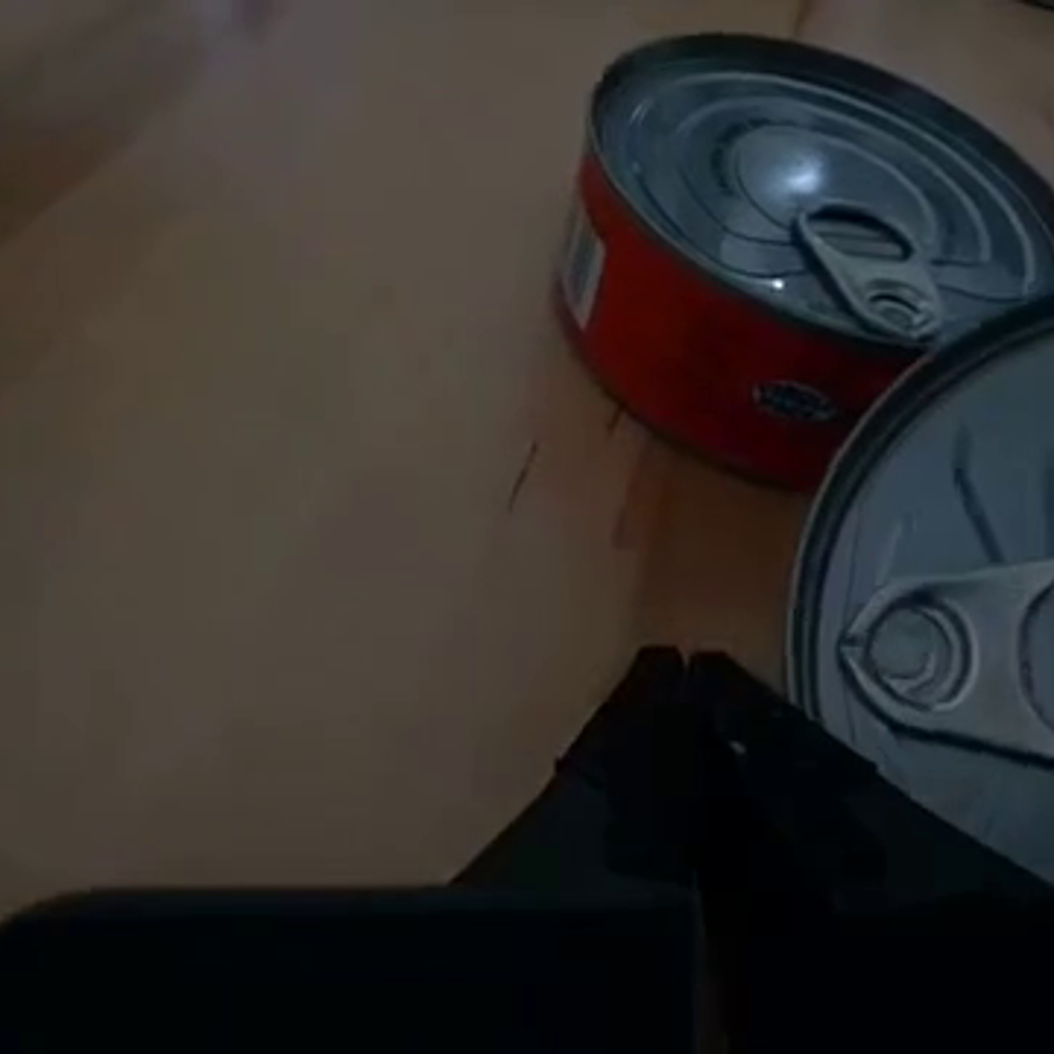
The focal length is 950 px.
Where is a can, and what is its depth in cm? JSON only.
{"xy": [818, 223], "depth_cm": 14.2}
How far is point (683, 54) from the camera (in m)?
0.156
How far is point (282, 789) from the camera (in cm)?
10.9
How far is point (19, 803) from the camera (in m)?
0.102
